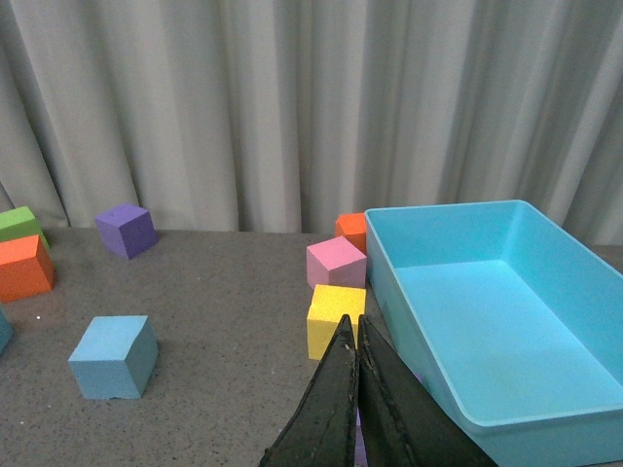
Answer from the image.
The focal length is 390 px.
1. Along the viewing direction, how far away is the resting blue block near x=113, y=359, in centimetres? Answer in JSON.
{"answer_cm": 36.0}
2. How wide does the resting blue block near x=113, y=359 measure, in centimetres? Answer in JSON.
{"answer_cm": 8.4}
